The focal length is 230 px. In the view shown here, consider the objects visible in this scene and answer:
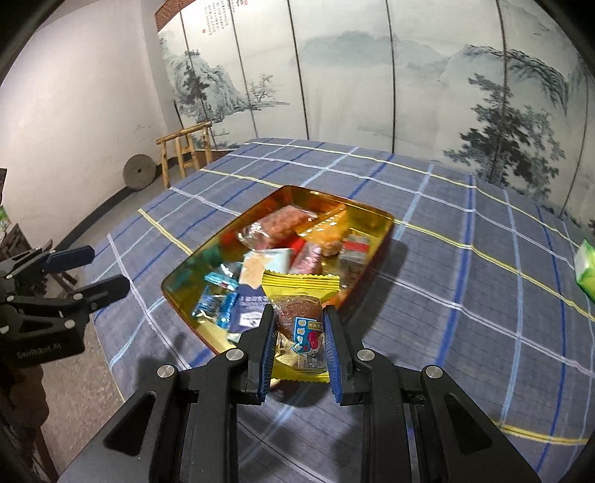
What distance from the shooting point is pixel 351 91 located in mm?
876

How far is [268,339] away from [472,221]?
38.4 centimetres

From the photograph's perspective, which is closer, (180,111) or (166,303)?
(166,303)

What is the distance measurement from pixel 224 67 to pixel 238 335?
5.665 ft

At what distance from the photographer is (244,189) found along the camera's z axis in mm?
456

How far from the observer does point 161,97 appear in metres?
2.098

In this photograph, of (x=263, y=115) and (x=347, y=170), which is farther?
(x=263, y=115)

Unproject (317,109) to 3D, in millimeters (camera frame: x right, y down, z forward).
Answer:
(98, -763, 1051)

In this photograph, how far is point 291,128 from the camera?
4.063 feet

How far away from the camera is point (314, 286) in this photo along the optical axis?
0.121 metres

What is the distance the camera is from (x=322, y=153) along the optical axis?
0.554 metres

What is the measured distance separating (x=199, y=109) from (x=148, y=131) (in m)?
1.397

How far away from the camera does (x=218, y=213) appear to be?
398 millimetres

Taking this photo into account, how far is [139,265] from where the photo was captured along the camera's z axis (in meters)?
0.325

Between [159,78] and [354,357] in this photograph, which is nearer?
[354,357]

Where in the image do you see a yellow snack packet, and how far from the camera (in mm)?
(301, 297), 113 mm

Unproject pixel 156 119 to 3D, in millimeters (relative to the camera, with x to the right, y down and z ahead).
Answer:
(-1902, -1774, 2239)

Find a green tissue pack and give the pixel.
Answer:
(586, 269)

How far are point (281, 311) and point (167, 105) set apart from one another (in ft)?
11.107
